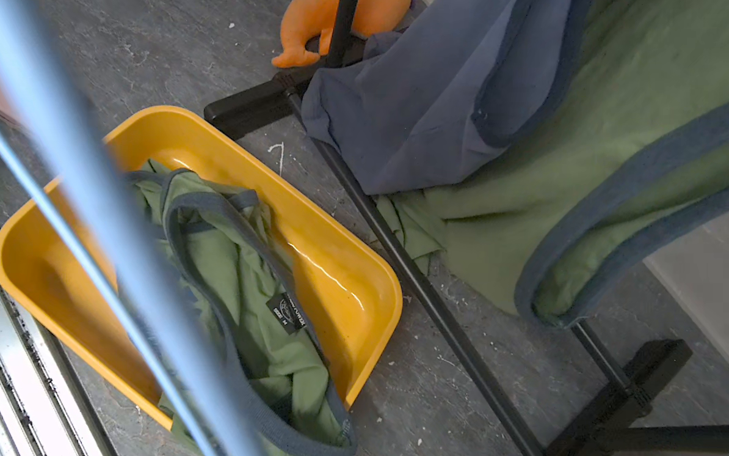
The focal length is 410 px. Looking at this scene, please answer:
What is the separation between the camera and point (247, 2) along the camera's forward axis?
2.136ft

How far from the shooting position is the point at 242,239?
38.1cm

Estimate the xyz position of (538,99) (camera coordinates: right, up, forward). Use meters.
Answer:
(0.096, 0.065, 0.250)

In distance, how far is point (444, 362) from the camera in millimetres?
491

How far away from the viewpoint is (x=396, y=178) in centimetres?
39.4

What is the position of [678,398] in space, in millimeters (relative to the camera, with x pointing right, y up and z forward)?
(420, -218, 568)

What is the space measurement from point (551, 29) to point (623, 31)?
0.045 meters

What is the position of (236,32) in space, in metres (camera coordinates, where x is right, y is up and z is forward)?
(-0.191, 0.262, 0.620)

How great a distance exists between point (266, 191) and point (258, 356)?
0.587 ft

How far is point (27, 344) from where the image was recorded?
14.91 inches

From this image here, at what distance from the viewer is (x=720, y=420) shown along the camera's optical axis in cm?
57.2

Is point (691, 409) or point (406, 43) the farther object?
point (691, 409)

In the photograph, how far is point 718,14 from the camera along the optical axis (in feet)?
0.680

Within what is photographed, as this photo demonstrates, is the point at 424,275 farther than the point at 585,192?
Yes

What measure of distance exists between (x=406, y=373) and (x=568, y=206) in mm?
296

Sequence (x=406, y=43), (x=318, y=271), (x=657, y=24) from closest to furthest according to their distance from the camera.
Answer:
(x=657, y=24), (x=406, y=43), (x=318, y=271)

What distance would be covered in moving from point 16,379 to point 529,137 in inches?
19.31

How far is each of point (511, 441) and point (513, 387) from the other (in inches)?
2.35

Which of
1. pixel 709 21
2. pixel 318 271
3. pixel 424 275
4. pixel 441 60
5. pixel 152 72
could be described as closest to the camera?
pixel 709 21

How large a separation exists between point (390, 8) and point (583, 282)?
0.509 meters

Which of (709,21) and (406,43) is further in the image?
(406,43)

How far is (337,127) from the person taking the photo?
54.2 cm

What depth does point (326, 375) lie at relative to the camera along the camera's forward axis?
34.8 centimetres
